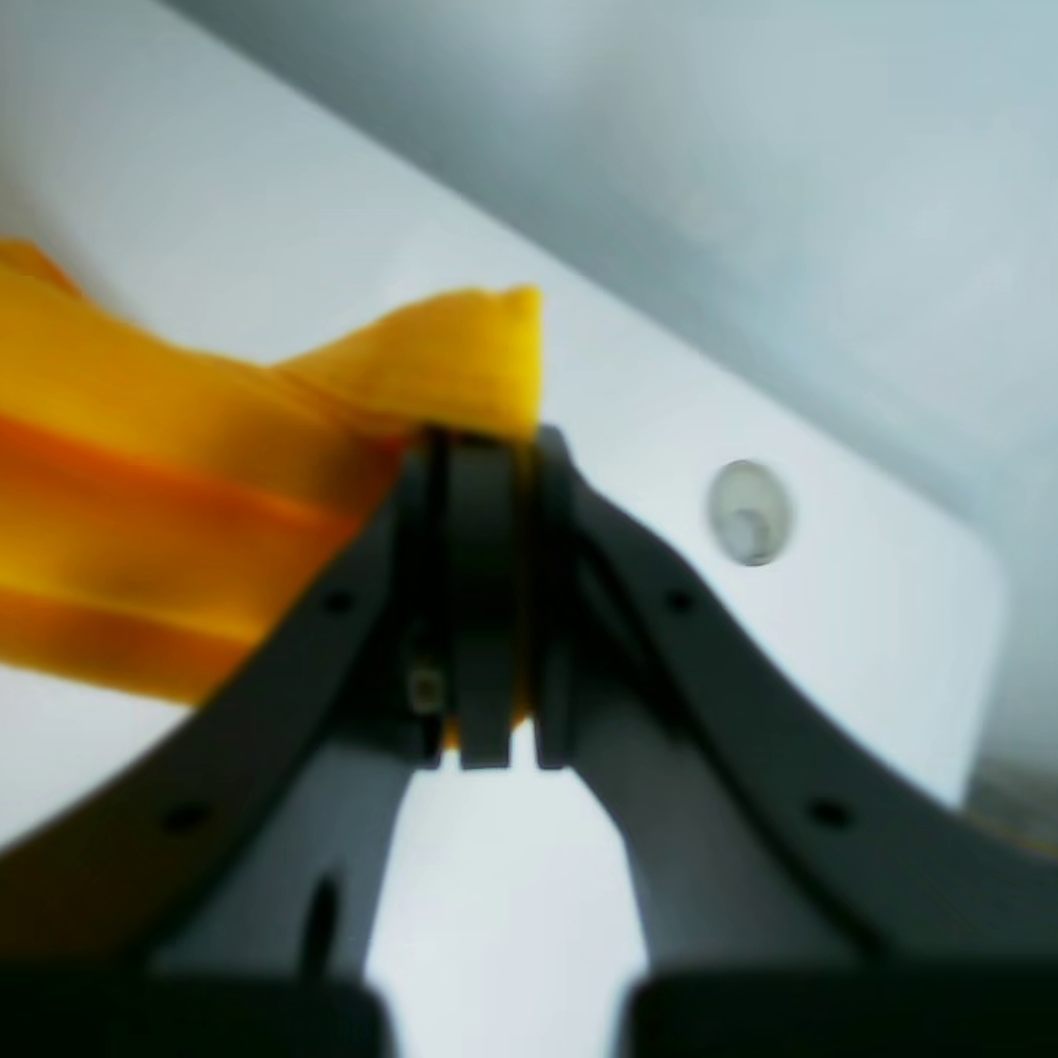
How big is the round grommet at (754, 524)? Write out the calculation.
True size: about 7.2 cm
Opposite edges: (733, 461), (767, 564)
Apparent size = sqrt((767 - 733)^2 + (564 - 461)^2) = 108 px
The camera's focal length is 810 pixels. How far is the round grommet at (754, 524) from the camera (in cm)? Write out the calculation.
Depth = focal length * true size / apparent size = 810 * 7.2 / 108 = 54.0 cm
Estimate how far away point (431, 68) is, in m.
0.47
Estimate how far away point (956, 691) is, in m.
0.59
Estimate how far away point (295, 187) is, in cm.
46.1
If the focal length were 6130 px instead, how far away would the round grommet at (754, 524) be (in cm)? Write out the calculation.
Depth = focal length * true size / apparent size = 6130 * 7.2 / 108 = 408.7 cm
